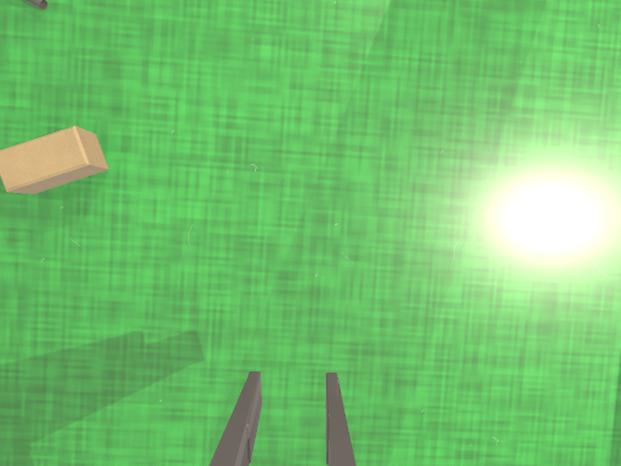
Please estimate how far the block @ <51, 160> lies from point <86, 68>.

around 6.2 centimetres

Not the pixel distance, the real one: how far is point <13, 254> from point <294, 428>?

around 19.9 centimetres

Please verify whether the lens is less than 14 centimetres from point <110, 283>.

no

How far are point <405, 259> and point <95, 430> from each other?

around 21.8 centimetres

